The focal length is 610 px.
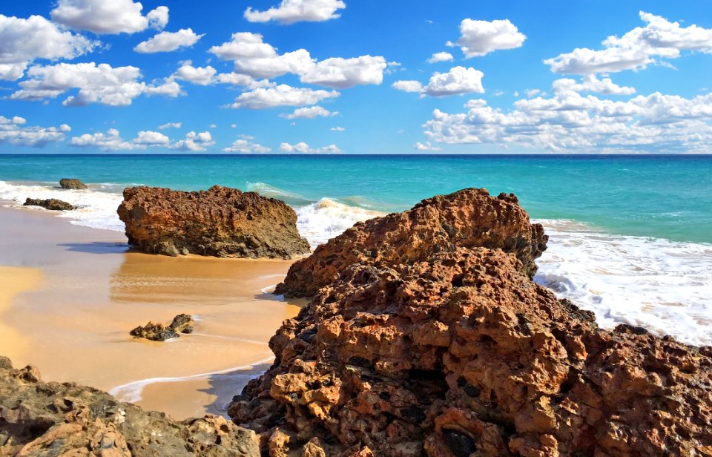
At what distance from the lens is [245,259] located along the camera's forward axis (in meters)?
11.6

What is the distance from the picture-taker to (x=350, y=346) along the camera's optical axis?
399 cm

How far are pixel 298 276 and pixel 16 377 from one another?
5264 mm

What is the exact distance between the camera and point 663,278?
991 centimetres

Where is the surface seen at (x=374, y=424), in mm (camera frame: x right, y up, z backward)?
(112, -1161, -3600)

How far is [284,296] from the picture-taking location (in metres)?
8.50

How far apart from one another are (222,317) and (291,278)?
166cm

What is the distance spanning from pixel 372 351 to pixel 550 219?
18549 millimetres

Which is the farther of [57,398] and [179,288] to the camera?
[179,288]

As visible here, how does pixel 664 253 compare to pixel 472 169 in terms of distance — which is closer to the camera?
pixel 664 253

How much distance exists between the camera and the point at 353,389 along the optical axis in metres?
3.80

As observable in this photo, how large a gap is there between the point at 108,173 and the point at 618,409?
54.7m

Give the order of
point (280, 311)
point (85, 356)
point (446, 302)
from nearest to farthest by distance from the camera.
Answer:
point (446, 302) → point (85, 356) → point (280, 311)

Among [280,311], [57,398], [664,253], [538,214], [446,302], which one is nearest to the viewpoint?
[57,398]

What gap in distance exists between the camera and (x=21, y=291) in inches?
318

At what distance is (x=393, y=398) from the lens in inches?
144

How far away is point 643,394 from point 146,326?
488cm

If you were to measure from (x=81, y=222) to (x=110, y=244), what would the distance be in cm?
464

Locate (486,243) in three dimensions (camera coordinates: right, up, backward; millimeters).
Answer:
(1830, -214, -8547)

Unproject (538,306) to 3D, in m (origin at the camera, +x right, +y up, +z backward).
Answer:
(1.27, -0.54, -4.21)

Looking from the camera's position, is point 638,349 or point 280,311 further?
point 280,311

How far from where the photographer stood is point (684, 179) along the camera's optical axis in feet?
147

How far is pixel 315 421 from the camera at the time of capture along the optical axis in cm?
375
